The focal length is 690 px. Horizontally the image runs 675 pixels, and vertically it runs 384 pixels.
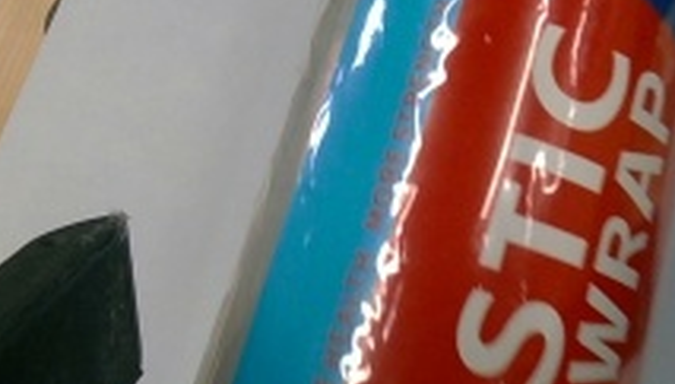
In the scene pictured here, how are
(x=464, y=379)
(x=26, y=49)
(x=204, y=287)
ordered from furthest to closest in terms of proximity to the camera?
(x=26, y=49) → (x=204, y=287) → (x=464, y=379)

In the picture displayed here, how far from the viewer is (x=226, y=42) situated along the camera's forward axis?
1.081 ft

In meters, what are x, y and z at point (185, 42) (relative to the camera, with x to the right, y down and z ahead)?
(-0.074, -0.073, 0.342)

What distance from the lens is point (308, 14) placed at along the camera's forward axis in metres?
0.314

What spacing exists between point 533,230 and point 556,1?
33mm

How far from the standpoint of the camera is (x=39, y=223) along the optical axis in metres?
0.337

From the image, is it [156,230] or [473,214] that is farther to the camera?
[156,230]

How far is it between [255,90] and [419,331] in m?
0.236

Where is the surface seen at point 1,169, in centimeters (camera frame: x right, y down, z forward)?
(-17.4, -1.1, 36.5)

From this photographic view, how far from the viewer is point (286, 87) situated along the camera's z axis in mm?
304

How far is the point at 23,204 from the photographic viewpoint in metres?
0.347

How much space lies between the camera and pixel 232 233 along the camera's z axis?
0.286 meters

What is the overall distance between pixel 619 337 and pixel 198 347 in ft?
0.678

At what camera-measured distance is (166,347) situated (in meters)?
0.279

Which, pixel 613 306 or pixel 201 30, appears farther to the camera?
pixel 201 30

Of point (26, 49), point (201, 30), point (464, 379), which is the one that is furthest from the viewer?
point (26, 49)

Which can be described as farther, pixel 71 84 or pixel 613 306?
pixel 71 84

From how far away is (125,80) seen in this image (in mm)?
349

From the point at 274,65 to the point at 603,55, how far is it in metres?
0.228

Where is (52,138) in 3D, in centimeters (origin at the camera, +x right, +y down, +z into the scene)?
(-14.5, -2.7, 35.7)

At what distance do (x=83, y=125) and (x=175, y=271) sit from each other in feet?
0.351

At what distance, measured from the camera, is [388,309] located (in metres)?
0.089
